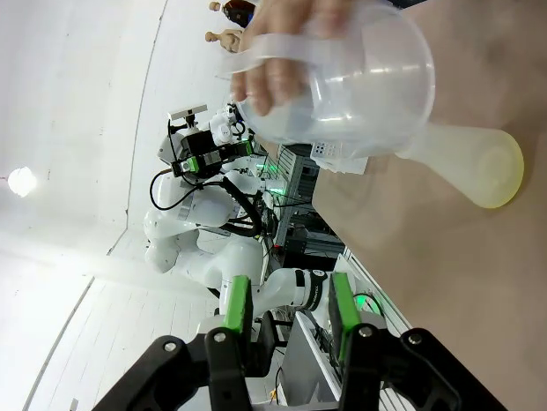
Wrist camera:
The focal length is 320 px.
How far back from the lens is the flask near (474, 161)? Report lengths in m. 0.297 m.
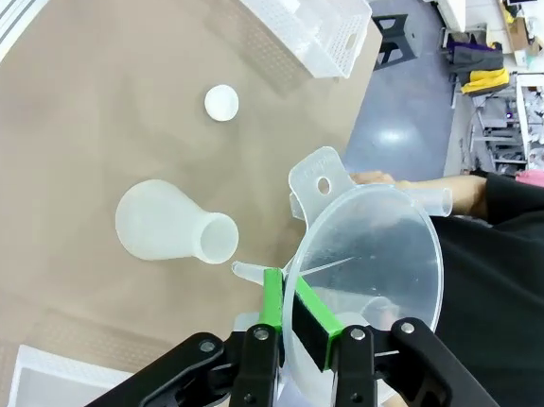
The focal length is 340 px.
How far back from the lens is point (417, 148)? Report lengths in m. 2.942 m.
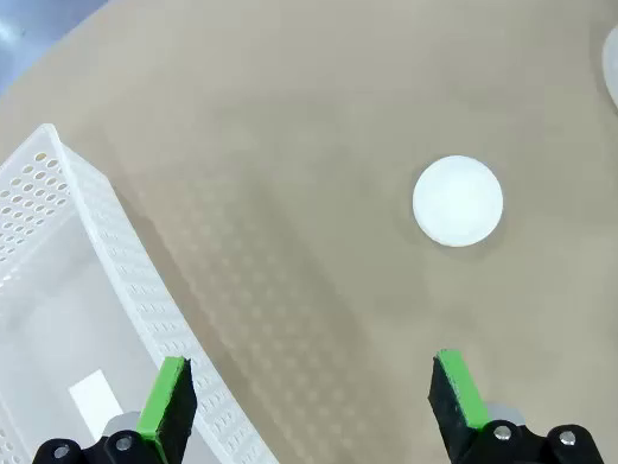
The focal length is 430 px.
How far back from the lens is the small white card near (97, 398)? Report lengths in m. 0.255 m.
